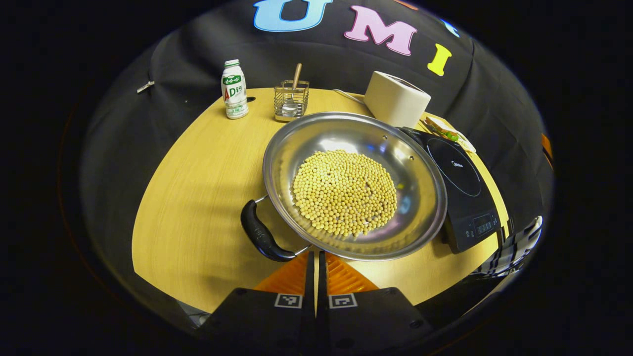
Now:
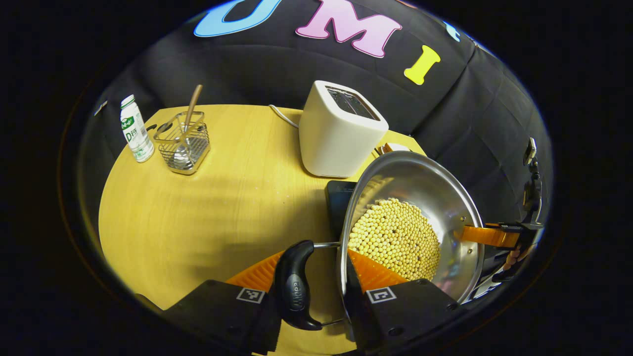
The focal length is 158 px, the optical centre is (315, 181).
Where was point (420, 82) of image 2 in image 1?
[441, 73]
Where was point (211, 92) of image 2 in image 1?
[280, 78]
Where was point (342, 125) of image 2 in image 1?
[406, 92]
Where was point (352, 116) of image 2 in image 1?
[410, 88]
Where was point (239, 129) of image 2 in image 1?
[321, 103]
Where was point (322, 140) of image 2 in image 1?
[396, 103]
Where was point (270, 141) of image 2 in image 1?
[349, 111]
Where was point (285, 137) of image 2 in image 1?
[358, 109]
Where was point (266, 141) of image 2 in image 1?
[346, 111]
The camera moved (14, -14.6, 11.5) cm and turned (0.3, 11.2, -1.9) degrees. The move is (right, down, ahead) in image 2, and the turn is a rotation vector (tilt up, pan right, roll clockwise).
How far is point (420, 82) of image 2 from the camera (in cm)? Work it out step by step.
In image 1: (441, 73)
Lens distortion: too large to triangulate
Estimated depth ≈ 49.0 cm
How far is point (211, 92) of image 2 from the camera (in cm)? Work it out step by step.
In image 1: (280, 78)
Lens distortion: too large to triangulate
Estimated depth ≈ 38.7 cm
